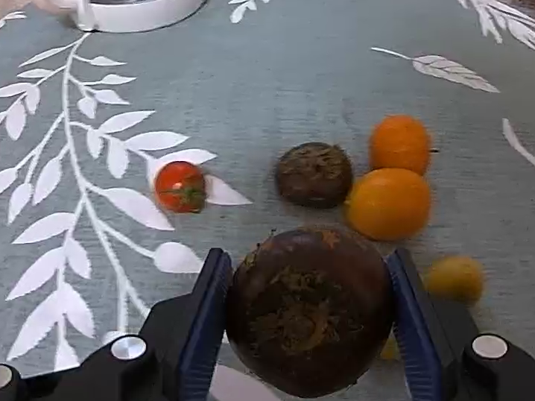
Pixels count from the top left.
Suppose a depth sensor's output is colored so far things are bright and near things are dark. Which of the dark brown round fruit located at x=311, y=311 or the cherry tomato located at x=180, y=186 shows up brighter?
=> The cherry tomato.
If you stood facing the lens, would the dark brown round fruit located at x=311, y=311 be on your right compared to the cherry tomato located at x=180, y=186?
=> No.
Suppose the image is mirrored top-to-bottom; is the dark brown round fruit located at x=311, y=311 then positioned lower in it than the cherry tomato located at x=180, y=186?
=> No.
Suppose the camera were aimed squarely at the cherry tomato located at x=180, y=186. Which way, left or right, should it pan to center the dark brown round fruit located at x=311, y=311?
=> Right.
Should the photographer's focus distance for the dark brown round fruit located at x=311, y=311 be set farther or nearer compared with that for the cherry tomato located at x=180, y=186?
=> Nearer.
